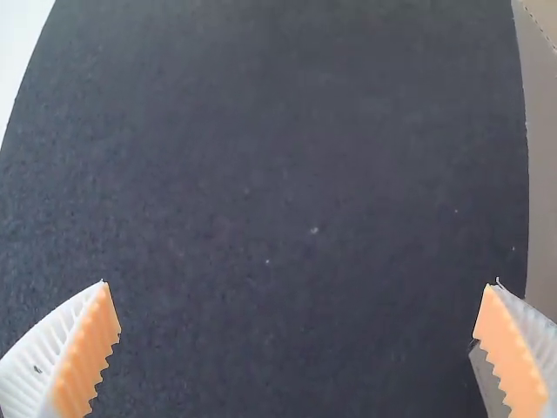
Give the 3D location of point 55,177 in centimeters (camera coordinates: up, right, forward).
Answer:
(3.4, -20.5, 35.3)

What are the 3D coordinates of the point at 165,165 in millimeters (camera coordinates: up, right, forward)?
(39, -101, 346)

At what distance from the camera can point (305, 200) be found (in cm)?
32.0

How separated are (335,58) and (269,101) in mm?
72

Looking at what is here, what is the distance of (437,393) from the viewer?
0.249 metres

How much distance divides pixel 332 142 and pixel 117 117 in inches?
7.38

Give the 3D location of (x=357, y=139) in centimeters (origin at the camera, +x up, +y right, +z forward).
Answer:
(5.6, 4.1, 34.3)

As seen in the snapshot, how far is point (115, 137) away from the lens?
1.207 feet

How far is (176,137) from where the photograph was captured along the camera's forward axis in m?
0.360

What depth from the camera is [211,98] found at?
377mm

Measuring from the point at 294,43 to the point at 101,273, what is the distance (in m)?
0.255

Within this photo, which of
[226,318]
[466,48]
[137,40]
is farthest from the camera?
[137,40]

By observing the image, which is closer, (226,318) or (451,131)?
(226,318)

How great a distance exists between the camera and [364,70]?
1.247 ft

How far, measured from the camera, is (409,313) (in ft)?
0.903

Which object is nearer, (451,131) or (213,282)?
(213,282)

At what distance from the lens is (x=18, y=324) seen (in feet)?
0.946

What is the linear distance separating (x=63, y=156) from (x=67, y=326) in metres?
0.310

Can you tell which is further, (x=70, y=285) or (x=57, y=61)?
(x=57, y=61)

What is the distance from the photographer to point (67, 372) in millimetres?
90

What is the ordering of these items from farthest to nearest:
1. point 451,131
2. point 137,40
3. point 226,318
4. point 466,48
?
point 137,40 → point 466,48 → point 451,131 → point 226,318

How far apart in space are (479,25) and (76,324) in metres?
0.438

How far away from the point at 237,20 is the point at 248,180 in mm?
196
